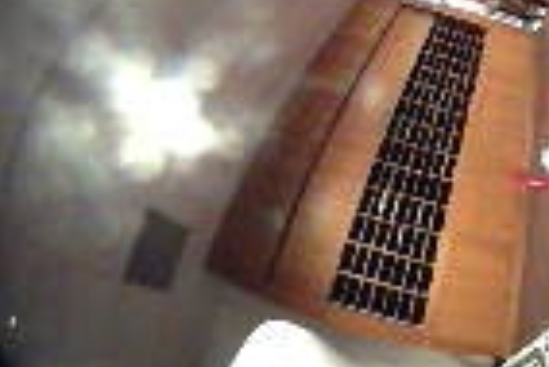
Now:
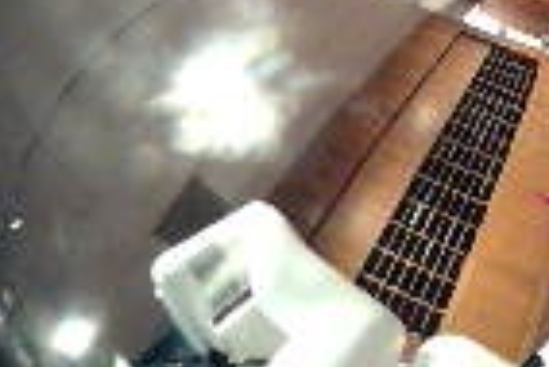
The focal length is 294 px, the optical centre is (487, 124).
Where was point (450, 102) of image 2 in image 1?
[399, 79]
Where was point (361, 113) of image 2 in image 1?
[309, 105]
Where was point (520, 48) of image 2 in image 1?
[463, 15]
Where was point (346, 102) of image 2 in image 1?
[291, 96]
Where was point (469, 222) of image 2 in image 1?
[436, 201]
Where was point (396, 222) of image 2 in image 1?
[363, 212]
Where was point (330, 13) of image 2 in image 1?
[263, 2]
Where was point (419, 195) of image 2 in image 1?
[382, 180]
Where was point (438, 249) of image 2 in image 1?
[410, 233]
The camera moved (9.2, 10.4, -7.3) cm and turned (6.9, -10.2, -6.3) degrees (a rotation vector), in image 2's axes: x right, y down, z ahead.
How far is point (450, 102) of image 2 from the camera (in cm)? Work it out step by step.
Match in image 1: (399, 79)
Lens distortion: small
With the camera's turn undone = (399, 79) rotated by (-6.9, 10.2, 6.3) degrees = (458, 110)
Disparity in x = 458 − 450 = 8 px, too small to triangulate
Depth by eye ≈ 381.4 cm
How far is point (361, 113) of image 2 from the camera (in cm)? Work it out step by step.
Match in image 1: (309, 105)
Lens distortion: too large to triangulate
Depth by eye ≈ 347.6 cm
